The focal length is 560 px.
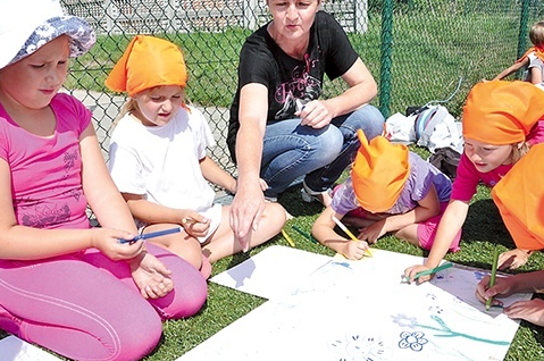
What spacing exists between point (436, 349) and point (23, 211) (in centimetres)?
128

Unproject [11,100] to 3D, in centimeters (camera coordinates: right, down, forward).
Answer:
(-78, -24, 167)

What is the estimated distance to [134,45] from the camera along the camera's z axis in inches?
82.8

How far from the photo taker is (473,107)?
1.73 m

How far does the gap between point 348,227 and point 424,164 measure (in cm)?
44

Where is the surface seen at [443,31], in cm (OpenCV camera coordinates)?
(162, -141, 538)

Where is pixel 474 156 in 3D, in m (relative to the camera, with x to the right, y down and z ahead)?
(0.65, -0.08, 1.82)

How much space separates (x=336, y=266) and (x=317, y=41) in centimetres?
113

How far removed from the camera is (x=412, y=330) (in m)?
1.65

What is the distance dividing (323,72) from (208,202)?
3.01 ft

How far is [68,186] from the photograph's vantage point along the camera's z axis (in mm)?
1817

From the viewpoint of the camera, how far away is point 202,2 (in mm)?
4966

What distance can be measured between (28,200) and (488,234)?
6.04ft

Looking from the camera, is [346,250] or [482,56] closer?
[346,250]

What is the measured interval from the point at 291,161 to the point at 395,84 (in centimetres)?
236

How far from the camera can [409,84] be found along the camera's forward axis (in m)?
5.02

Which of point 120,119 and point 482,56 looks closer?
point 120,119

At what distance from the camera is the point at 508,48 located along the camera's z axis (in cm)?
651

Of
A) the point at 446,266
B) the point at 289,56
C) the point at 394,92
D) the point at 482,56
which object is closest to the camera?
the point at 446,266

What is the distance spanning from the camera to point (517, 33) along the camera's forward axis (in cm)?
659

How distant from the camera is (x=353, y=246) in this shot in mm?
2177

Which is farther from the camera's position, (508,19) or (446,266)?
(508,19)

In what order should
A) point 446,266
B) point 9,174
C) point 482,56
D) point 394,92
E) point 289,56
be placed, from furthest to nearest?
point 482,56 > point 394,92 > point 289,56 > point 446,266 > point 9,174
